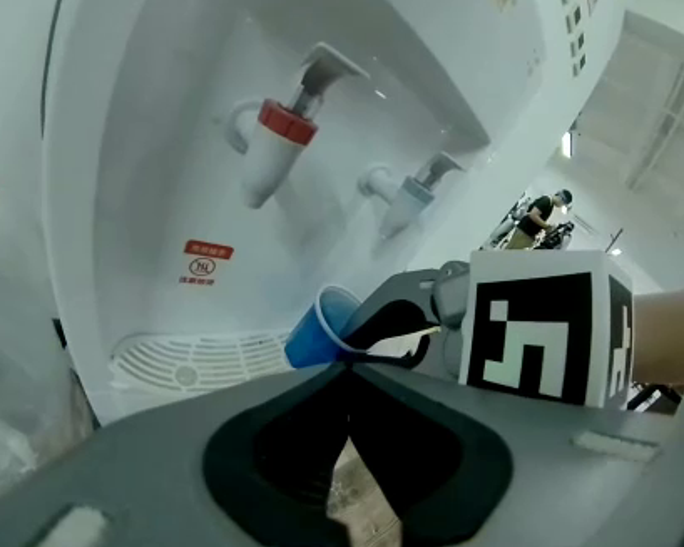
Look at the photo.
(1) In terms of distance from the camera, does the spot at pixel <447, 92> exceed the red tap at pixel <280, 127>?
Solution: yes
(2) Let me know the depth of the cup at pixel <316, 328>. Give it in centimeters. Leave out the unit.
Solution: 22
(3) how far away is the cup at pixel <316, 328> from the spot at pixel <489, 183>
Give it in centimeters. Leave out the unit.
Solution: 91
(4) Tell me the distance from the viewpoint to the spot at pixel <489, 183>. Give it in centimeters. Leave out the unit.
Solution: 82
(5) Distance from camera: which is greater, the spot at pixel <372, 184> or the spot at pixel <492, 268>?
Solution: spot at pixel <372, 184>
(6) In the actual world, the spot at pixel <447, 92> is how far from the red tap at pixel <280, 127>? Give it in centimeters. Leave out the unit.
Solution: 12
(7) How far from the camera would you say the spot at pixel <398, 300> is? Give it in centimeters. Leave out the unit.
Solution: 18
